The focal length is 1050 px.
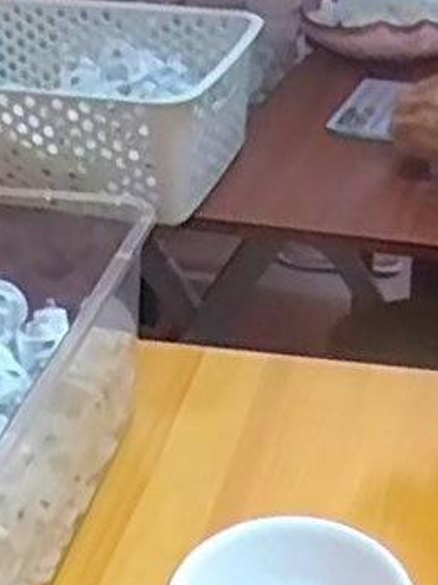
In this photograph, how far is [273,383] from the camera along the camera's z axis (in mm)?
727

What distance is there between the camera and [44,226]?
2.559 ft

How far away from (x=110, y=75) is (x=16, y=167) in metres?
0.106

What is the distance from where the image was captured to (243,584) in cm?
51.8

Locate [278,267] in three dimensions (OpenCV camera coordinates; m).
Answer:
(0.054, -0.022, 0.944)

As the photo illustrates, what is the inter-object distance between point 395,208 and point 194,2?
0.280 meters

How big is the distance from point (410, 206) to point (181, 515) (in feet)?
1.073

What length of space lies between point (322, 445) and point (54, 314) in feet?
0.666

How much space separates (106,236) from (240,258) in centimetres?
21.9

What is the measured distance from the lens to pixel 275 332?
100.5cm

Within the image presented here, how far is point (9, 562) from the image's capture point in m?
0.487

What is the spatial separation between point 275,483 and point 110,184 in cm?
27.9

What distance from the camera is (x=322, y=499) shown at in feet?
2.334

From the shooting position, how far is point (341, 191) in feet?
2.903

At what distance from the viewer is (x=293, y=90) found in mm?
1040

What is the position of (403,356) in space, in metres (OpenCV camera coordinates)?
(0.171, 0.060, 0.963)

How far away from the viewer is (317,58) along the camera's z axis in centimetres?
112.7

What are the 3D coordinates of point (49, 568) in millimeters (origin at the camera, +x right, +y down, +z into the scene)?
(-91, 149, 556)
